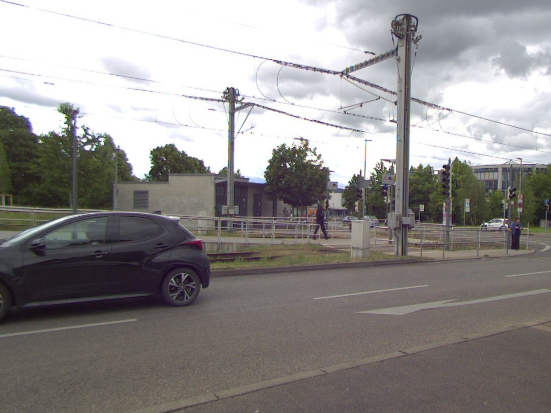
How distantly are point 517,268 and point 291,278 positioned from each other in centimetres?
664

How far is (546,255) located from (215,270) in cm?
1314

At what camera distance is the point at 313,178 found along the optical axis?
34463 millimetres

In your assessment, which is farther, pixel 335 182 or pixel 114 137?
pixel 114 137

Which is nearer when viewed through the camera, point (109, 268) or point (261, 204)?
point (109, 268)

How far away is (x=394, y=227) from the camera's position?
14683 millimetres

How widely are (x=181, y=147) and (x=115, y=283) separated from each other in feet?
168

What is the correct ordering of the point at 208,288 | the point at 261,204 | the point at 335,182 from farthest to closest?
the point at 261,204 → the point at 335,182 → the point at 208,288

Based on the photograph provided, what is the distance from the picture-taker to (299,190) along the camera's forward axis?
35920mm

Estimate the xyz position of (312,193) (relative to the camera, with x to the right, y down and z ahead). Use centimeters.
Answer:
(326, -103, 3684)

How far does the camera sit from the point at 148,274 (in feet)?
22.8

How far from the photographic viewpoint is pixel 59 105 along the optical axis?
1183 inches

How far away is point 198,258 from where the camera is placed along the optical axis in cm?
712

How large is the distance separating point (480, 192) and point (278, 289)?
63.7 metres

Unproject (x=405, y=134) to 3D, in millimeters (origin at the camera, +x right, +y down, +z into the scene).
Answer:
(4521, -2395, 14624)

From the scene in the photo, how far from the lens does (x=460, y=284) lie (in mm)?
8776

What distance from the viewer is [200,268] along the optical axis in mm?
7238

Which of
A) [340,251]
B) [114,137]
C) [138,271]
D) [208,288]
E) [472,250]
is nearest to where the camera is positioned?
[138,271]

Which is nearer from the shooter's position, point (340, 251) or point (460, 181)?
point (340, 251)

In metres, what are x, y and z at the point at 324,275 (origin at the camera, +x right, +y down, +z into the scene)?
(1.14, 1.54, 9.89)

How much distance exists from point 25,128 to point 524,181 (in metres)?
68.5

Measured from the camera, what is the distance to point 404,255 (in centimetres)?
1338

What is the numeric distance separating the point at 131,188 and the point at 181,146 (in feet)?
78.3
